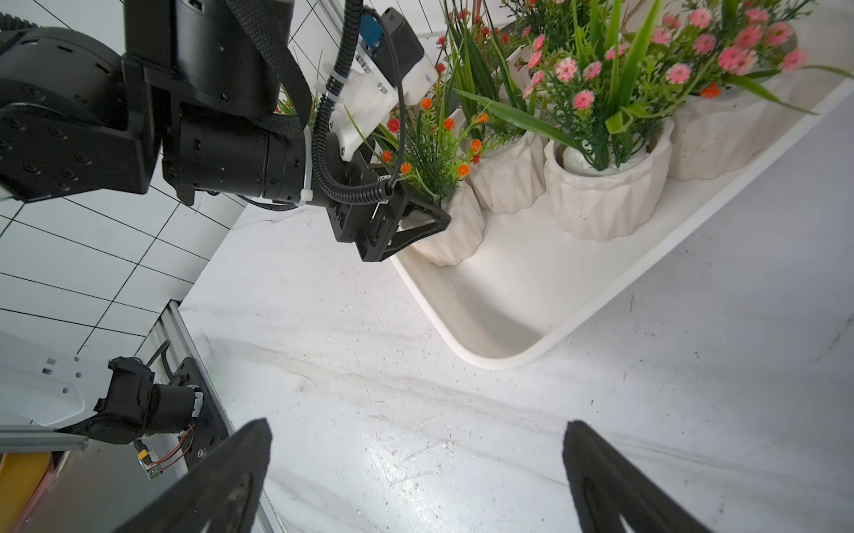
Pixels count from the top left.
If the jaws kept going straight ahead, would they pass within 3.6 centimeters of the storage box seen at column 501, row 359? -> No.
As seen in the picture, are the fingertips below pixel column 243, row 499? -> No.
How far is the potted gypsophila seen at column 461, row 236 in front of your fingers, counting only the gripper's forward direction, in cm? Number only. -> 23.5
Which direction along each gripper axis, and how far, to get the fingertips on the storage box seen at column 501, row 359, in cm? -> 6.1 right, 6.5 down, 10.4 forward
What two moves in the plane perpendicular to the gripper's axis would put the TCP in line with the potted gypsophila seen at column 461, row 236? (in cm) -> 4.6 right, 2.7 down
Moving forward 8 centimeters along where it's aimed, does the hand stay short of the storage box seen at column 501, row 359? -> Yes.
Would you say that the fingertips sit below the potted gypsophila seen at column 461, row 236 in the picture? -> Yes.
